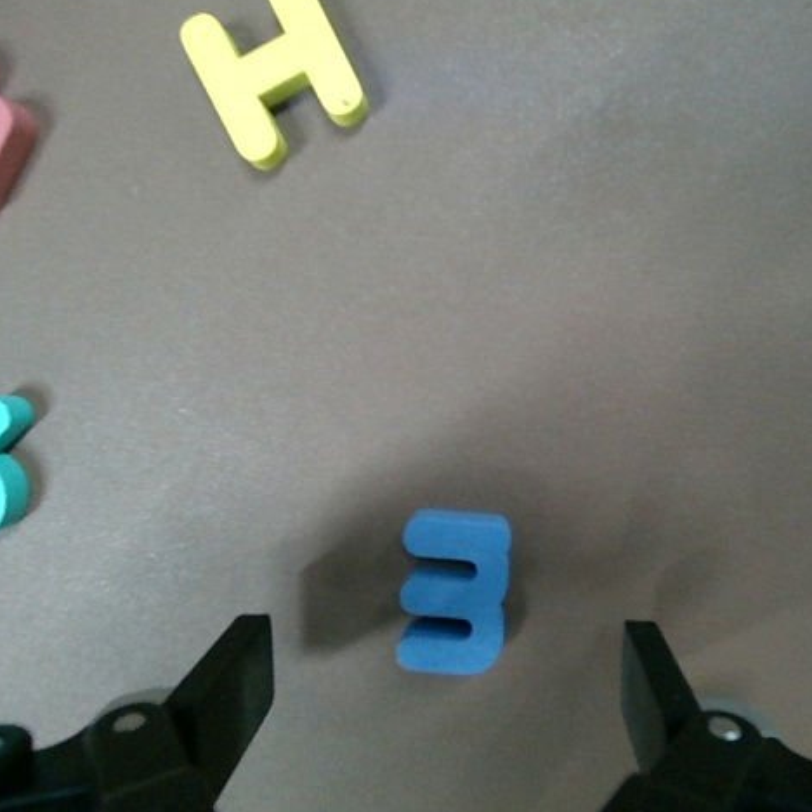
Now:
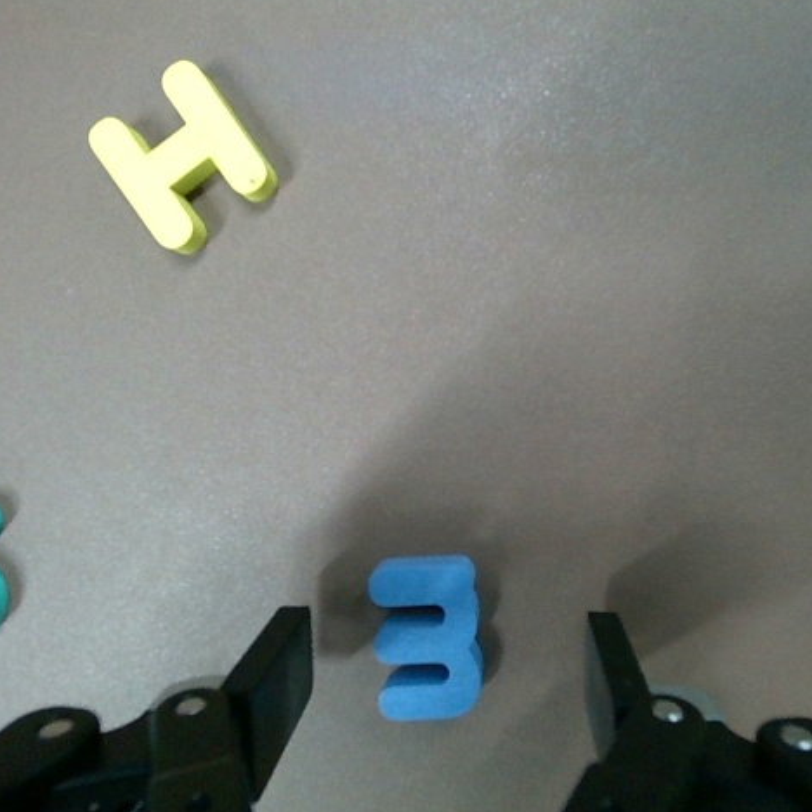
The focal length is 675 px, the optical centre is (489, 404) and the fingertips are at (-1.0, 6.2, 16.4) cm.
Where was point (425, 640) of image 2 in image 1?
[452, 594]
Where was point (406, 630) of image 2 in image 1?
[435, 582]
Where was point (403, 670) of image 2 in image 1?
[425, 621]
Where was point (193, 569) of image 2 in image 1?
[223, 494]
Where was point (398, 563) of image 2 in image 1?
[435, 514]
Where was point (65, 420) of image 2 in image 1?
[111, 323]
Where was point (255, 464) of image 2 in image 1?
[303, 395]
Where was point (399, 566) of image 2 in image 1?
[437, 518]
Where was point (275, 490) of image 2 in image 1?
[319, 424]
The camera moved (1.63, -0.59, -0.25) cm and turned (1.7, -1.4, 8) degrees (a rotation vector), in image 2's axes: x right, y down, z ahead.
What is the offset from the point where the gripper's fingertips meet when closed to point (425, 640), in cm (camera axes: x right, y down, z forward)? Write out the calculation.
In image 1: (452, 594)
Lens distortion: small
Corrected for the turn = (452, 594) rotated by (-1.7, 1.4, -8) degrees = (497, 618)
Disparity in x = 497 - 425 = 72 px
Pixels from centre = 497 - 489 = 8 px
Depth = (focal length · move right - pixels from centre · move ahead) / disparity = (675 · 1.63 - 8 · (-0.25)) / 72 = (1100.25 - (-2)) / 72 = 1102.25 / 72 = 15.3 cm
Right of the camera = (x - centre x) · depth / focal length = (425 - 489) · 15.3 / 675 = -1.5 cm
Down from the camera = (y - centre y) · depth / focal length = (640 - 404) · 15.3 / 675 = 5.3 cm
From the fingertips = (right, down, depth) - fingertips = (-1.5, 5.3, 15.3) - (-1.0, 6.2, 16.4) = (-0.5, -0.9, -1.1) cm
Is that point where the fingertips would close? yes
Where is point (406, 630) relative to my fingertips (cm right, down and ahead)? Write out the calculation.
In image 1: (435, 582)
Lens distortion: small
Corrected for the turn = (435, 582) rotated by (-1.7, 1.4, -8) degrees = (478, 608)
Disparity in x = 478 - 406 = 72 px
Pixels from centre = 478 - 489 = -11 px
Depth = (focal length · move right - pixels from centre · move ahead) / disparity = (675 · 1.63 - (-11) · (-0.25)) / 72 = (1100.25 - 2.75) / 72 = 1097.5 / 72 = 15.2 cm
Right of the camera = (x - centre x) · depth / focal length = (406 - 489) · 15.2 / 675 = -1.9 cm
Down from the camera = (y - centre y) · depth / focal length = (630 - 404) · 15.2 / 675 = 5.1 cm
From the fingertips = (right, down, depth) - fingertips = (-1.9, 5.1, 15.2) - (-1.0, 6.2, 16.4) = (-0.9, -1.1, -1.2) cm
Is that point where the fingertips would close? maybe
